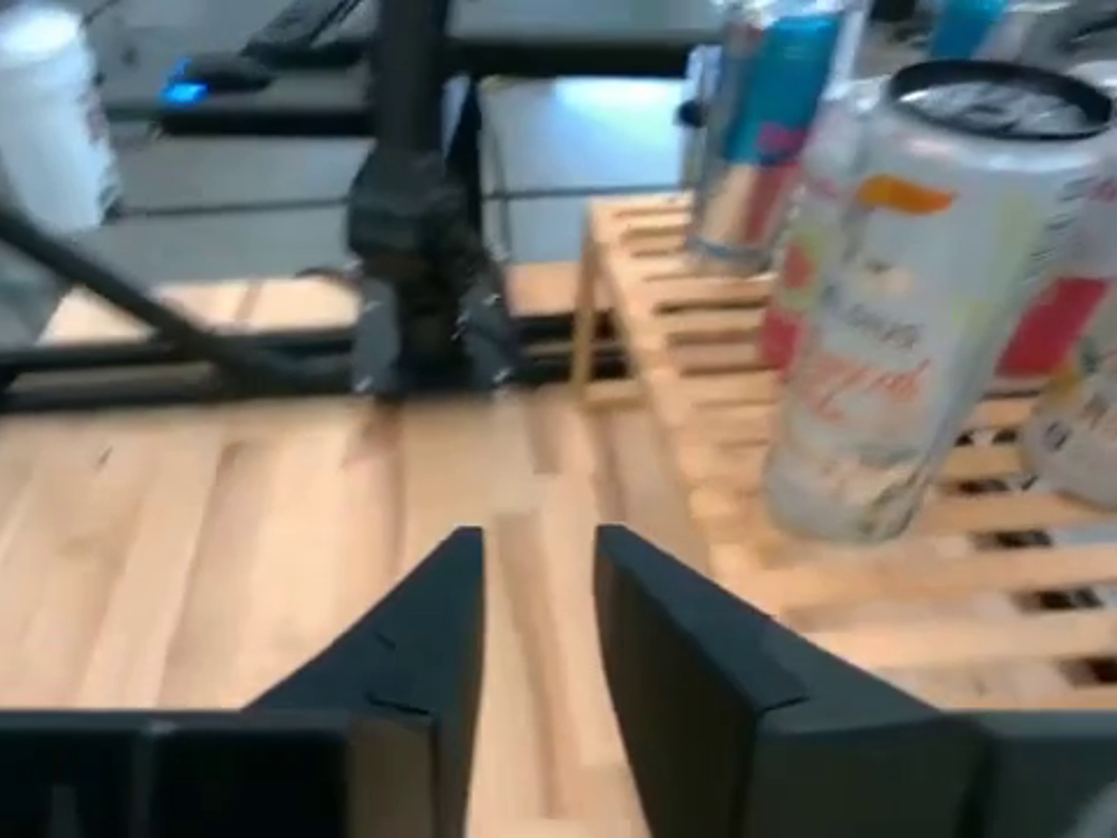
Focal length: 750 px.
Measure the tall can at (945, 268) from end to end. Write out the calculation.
Real size ≈ 15.2 cm
Edges: (861, 540), (1008, 67)
Size in the image = √((1008 - 861)² + (540 - 67)²) = 495 px
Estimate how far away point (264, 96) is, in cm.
93.5
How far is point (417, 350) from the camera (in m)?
0.590
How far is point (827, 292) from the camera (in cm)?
23.3
